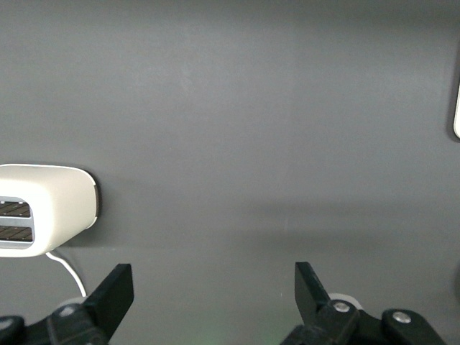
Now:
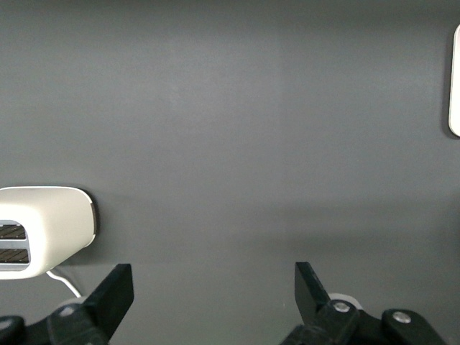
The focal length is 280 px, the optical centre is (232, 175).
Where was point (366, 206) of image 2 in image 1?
[367, 203]
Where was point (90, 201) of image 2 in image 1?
[94, 183]
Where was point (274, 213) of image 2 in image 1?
[278, 205]
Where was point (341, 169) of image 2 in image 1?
[347, 165]
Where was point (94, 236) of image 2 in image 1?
[96, 218]
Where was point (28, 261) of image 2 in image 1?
[31, 239]
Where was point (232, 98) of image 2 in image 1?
[244, 87]
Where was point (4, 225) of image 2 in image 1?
[6, 202]
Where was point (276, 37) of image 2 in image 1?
[292, 29]
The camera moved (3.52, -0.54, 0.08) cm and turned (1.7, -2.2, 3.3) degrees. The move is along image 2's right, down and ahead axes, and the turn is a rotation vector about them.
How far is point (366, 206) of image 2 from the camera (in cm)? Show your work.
Match in image 1: (367, 203)
Lens distortion: small
With the camera's turn undone = (367, 203) rotated by (-1.7, 2.2, -3.3) degrees = (383, 204)
Disparity in x = 383 - 366 = 17 px
Pixels from centre = 383 - 232 = 151 px
Depth = (focal length × move right - pixels from centre × move ahead) / disparity = (280 × 3.52 - 151 × 0.08) / 17 = (985.6 - 12.08) / 17 = 973.52 / 17 = 57.3 cm
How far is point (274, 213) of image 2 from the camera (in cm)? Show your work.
Match in image 1: (278, 205)
Lens distortion: small
With the camera's turn undone = (278, 205) rotated by (-1.7, 2.2, -3.3) degrees = (291, 211)
Disparity in x = 291 - 274 = 17 px
Pixels from centre = 291 - 232 = 59 px
Depth = (focal length × move right - pixels from centre × move ahead) / disparity = (280 × 3.52 - 59 × 0.08) / 17 = (985.6 - 4.72) / 17 = 980.88 / 17 = 57.7 cm
